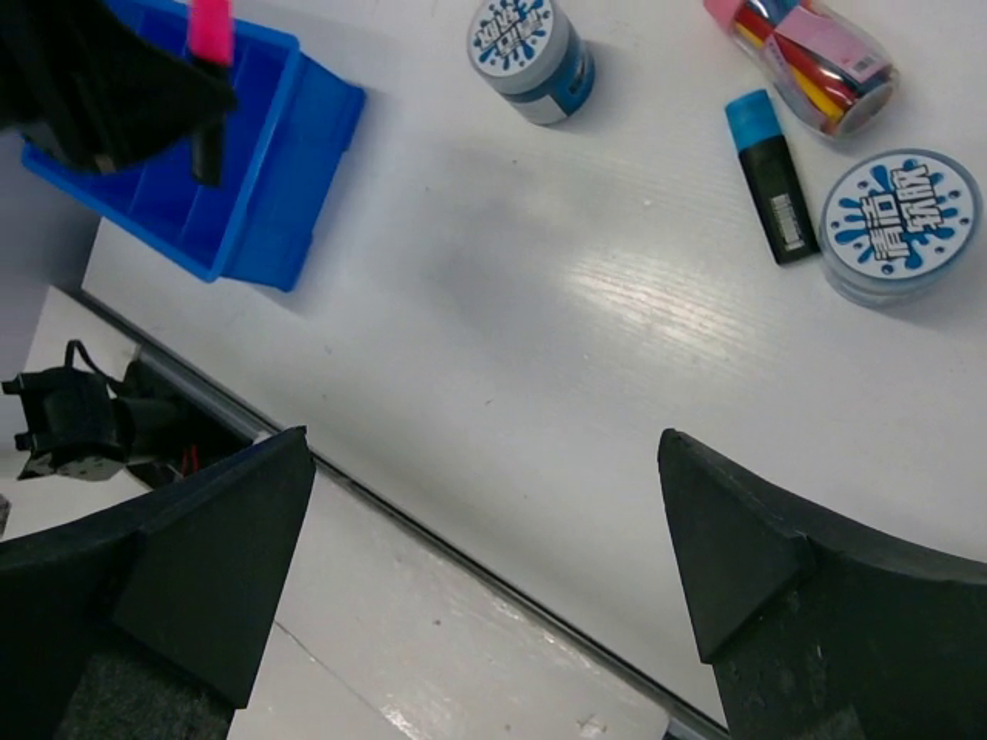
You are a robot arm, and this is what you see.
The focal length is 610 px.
Relative to my fingers, the blue-capped highlighter at pixel (771, 173) is on my right.
Moving straight along its axis, the tool tip reaches the level of the pink capsule case at pixel (805, 43) after 260 millimeters.
To line up with the pink capsule case at pixel (805, 43), the gripper must shift right.
Measured along the approach axis, the fingertips are short of the blue-capped highlighter at pixel (771, 173) by 234 millimeters.
